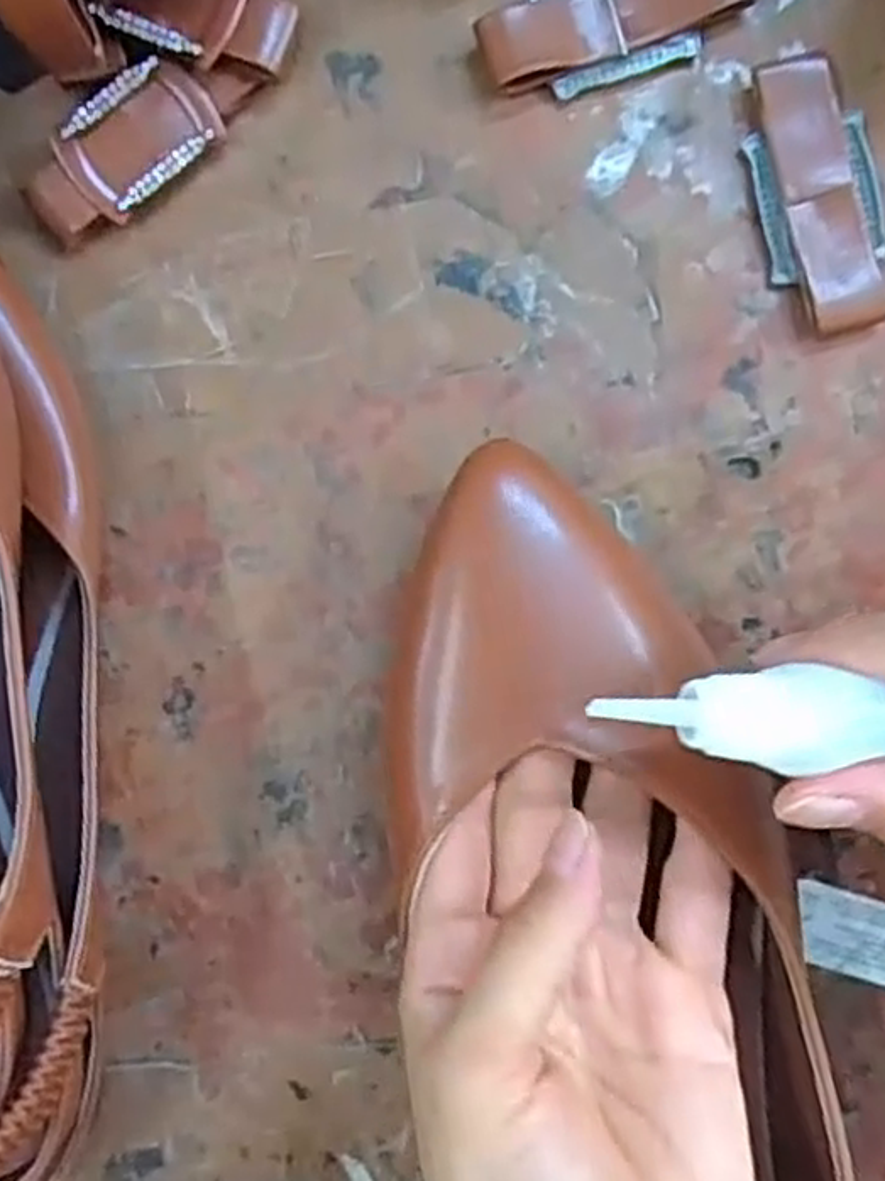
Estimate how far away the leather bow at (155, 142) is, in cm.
28.8
